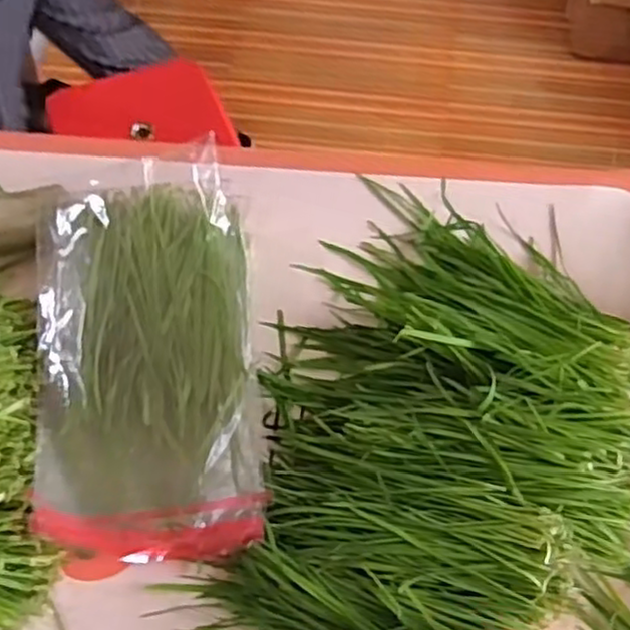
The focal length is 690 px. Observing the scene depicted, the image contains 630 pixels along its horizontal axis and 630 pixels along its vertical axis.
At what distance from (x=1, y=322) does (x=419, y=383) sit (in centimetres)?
40.1

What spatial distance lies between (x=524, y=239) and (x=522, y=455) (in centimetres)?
30.0

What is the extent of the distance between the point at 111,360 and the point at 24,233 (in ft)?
0.695

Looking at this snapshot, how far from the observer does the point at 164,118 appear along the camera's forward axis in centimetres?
136.0

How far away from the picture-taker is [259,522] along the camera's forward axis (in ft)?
1.981

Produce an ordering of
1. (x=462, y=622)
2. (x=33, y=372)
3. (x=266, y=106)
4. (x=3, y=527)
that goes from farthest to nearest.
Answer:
(x=266, y=106) → (x=33, y=372) → (x=3, y=527) → (x=462, y=622)

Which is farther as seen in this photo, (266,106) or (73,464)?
(266,106)

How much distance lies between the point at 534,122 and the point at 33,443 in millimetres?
1606

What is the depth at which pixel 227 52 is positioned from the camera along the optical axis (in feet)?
7.013

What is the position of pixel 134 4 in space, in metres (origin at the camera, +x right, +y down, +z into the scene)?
(-0.453, -0.783, 2.161)

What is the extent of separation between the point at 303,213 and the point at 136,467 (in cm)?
36.1

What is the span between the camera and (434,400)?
639 mm

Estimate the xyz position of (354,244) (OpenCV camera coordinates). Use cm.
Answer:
(5.0, -7.1, 81.9)

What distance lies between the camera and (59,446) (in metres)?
0.642

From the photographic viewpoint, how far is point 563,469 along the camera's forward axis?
568mm

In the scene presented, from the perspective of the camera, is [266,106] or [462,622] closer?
[462,622]

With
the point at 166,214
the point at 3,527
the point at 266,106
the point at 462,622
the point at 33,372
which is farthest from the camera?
the point at 266,106

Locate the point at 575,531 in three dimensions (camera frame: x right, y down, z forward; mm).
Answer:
(230, 190, 560)

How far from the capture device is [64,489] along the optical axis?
60.9 cm

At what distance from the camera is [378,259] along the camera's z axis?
799 millimetres

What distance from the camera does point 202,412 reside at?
0.657 meters

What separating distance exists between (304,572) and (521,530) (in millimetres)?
192
